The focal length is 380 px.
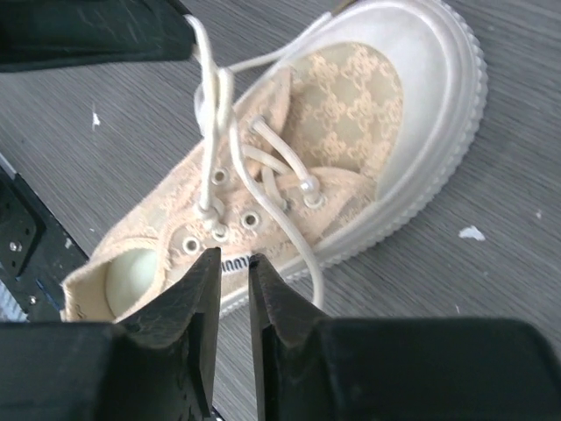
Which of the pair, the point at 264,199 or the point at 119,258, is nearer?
the point at 264,199

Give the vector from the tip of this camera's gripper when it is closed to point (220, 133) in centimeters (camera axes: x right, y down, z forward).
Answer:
(-0.6, -5.1, 0.6)

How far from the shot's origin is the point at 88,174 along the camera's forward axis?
0.995 ft

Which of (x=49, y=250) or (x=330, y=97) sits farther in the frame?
(x=49, y=250)

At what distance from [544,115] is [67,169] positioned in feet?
1.087

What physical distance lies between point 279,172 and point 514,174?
0.107 meters

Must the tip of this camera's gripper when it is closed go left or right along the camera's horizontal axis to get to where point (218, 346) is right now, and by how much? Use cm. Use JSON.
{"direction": "left", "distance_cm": 2.3}

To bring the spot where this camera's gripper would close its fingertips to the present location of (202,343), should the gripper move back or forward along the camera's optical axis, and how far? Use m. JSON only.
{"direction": "back", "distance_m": 0.056}

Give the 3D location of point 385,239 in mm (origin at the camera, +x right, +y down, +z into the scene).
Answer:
(55, 15, 207)

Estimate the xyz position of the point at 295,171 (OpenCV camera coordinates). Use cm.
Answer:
(0.6, -1.7, 16.9)

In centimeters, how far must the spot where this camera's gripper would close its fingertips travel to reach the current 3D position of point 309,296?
8.8

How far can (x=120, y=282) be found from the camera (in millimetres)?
217

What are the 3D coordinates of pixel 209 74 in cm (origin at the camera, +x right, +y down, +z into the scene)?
(-2.8, -5.2, 14.5)

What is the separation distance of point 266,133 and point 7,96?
0.330 m

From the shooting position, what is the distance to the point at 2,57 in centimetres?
12.4

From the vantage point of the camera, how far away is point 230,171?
18.3cm

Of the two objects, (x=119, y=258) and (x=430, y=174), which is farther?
(x=119, y=258)

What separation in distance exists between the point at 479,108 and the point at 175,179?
0.463 ft

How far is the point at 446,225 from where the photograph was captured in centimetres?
19.5

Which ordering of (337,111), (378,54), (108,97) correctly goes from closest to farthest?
(378,54) < (337,111) < (108,97)

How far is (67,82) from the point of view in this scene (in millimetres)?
312

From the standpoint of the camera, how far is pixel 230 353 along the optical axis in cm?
24.8

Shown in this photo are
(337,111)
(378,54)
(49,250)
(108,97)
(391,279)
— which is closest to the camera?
(378,54)

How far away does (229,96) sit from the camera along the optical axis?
148 mm

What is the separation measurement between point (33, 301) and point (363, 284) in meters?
0.303

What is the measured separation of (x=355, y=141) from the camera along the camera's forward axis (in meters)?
0.179

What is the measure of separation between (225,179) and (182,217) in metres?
0.028
